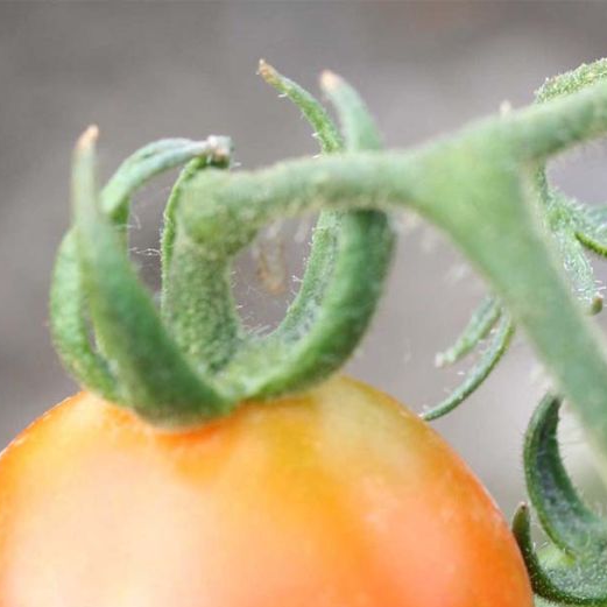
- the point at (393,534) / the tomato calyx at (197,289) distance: 2.0 cm.
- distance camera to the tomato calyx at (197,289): 14.8 cm.
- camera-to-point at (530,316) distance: 13.1 cm.
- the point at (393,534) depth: 14.3 cm.
